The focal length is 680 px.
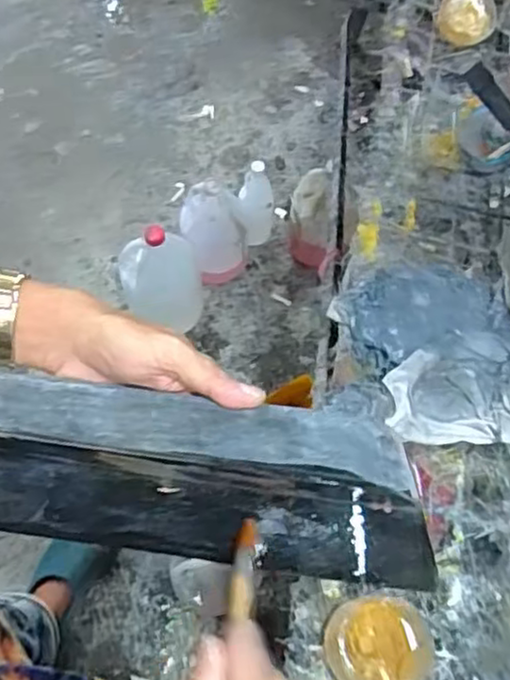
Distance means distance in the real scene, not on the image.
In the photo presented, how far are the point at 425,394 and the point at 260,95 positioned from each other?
129.2 centimetres

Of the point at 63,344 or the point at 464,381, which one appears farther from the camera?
the point at 464,381

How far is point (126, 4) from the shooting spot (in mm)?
1924

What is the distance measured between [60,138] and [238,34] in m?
0.623

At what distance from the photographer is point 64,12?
1871mm

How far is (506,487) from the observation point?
705 millimetres

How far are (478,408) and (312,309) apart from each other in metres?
0.859

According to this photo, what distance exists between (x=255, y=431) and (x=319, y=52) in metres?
1.733

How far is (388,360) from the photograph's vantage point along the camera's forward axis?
712 mm

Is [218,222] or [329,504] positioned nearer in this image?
[329,504]

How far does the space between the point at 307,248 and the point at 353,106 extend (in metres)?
0.495

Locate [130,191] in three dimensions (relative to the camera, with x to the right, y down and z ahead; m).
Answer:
(-0.317, -0.379, 1.695)

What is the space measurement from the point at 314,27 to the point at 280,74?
214 mm

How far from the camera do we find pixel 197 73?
1831 millimetres

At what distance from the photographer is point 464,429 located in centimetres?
70.9

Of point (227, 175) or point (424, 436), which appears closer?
point (424, 436)

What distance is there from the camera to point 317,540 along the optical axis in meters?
0.367

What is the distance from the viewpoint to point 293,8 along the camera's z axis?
194.0 cm

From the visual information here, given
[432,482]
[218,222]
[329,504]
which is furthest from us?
[218,222]

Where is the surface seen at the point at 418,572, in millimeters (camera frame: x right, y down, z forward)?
(88, 125, 377)

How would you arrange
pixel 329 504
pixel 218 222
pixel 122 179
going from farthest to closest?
pixel 122 179 > pixel 218 222 > pixel 329 504

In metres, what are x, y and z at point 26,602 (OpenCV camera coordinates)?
(-0.269, 0.306, 0.809)

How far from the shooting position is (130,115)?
1.770m
